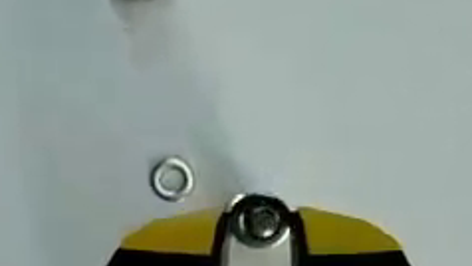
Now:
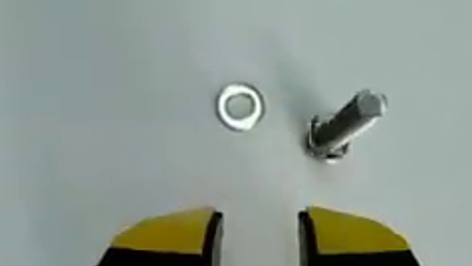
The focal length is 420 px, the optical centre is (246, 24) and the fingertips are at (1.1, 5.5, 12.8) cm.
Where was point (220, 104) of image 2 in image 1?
[155, 177]
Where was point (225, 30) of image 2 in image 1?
[164, 107]
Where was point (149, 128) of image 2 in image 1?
[92, 191]
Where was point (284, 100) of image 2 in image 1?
[214, 172]
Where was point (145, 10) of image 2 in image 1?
[93, 83]
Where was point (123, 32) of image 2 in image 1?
[72, 102]
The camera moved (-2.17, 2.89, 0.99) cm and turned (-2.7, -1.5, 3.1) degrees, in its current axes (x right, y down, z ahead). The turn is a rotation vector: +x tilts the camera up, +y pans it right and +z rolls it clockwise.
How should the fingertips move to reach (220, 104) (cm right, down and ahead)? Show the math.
In image 1: (155, 177)
Lens distortion: too large to triangulate
Estimated depth ~ 16.7 cm
Right of the camera = (x - centre x) * depth / focal length = (220 - 246) * 16.7 / 420 = -1.0 cm
Down from the camera = (y - centre y) * depth / focal length = (104 - 24) * 16.7 / 420 = 3.2 cm
Offset = (right, down, depth) - fingertips = (-1.0, 3.2, 16.7) - (1.1, 5.5, 12.8) = (-2.1, -2.3, 3.9) cm
Is that point where the fingertips would close? no
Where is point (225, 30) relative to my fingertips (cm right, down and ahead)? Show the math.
In image 1: (164, 107)
Lens distortion: small
Corrected for the turn = (164, 107) rotated by (2.7, 1.5, -3.1) degrees = (180, 90)
Disparity in y = 90 - 30 = 60 px
Pixels from centre = 90 - 24 = 66 px
Depth = (focal length * move down - pixels from centre * move ahead) / disparity = (420 * 2.89 - 66 * 0.99) / 60 = (1213.8 - 65.34) / 60 = 1148.46 / 60 = 19.1 cm
Right of the camera = (x - centre x) * depth / focal length = (225 - 246) * 19.1 / 420 = -1.0 cm
Down from the camera = (y - centre y) * depth / focal length = (30 - 24) * 19.1 / 420 = 0.3 cm
Offset = (right, down, depth) - fingertips = (-1.0, 0.3, 19.1) - (1.1, 5.5, 12.8) = (-2.1, -5.2, 6.3) cm
Is that point where the fingertips would close? no
